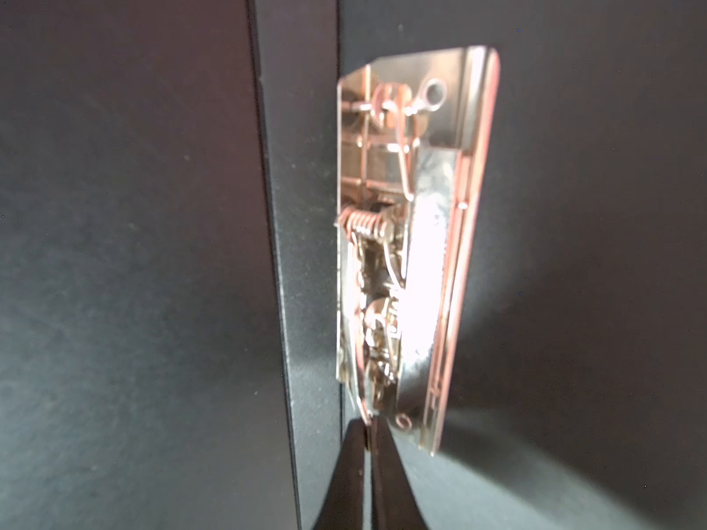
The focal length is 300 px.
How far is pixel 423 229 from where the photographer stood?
0.264 ft

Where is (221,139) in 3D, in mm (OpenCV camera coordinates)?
(-33, -29, 75)

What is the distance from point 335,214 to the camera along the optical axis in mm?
98

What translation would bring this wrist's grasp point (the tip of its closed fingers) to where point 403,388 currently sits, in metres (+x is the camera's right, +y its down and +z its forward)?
(0.013, -0.012, 0.003)

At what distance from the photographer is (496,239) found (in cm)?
6.9

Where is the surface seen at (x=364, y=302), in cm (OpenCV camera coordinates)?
(0.4, 1.2, 9.9)

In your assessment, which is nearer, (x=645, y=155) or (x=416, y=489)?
(x=645, y=155)

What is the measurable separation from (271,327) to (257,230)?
1.28 inches

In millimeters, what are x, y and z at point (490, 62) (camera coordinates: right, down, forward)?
(28, -39, 59)

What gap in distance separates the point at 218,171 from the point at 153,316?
0.040 meters

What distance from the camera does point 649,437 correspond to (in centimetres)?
6.1

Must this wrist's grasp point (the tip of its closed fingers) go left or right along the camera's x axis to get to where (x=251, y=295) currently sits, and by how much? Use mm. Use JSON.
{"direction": "left", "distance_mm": 35}

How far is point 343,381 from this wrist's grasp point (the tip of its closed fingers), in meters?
0.023

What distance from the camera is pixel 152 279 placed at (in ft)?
0.256

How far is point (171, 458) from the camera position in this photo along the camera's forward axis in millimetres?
99

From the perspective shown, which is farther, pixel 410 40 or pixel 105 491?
pixel 105 491

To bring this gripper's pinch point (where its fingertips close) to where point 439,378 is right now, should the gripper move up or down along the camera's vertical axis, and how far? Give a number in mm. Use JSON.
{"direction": "up", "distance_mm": 18}

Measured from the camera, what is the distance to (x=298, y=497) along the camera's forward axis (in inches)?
5.62

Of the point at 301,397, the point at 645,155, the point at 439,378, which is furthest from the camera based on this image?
the point at 301,397

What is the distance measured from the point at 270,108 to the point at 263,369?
0.260 ft

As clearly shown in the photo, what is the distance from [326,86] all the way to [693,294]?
0.091 m

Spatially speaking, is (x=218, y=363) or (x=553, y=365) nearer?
(x=553, y=365)

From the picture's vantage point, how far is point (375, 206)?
0.088 m

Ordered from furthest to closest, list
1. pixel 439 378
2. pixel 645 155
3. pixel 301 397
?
pixel 301 397 > pixel 439 378 > pixel 645 155

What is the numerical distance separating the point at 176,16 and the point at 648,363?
11.7 cm

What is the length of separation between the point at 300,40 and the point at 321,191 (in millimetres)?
37

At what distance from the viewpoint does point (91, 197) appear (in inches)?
2.56
